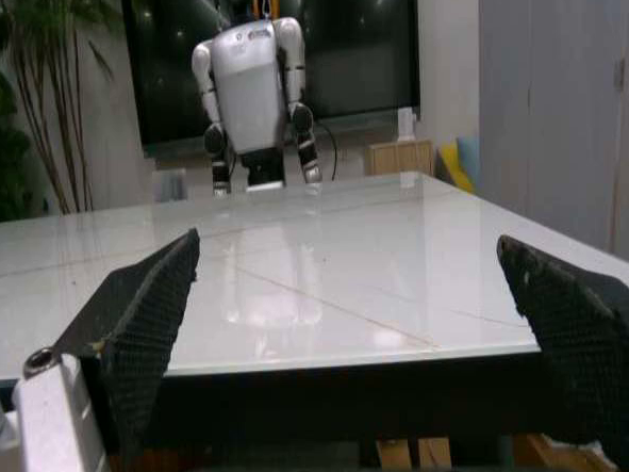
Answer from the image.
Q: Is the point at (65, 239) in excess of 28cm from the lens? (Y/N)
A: Y.
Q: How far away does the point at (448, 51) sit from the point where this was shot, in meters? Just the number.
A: 2.329
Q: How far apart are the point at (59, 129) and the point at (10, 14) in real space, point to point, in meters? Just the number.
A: 0.580
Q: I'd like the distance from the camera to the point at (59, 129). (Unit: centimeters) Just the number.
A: 247.6
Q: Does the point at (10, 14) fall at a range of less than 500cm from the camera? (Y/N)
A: Y.
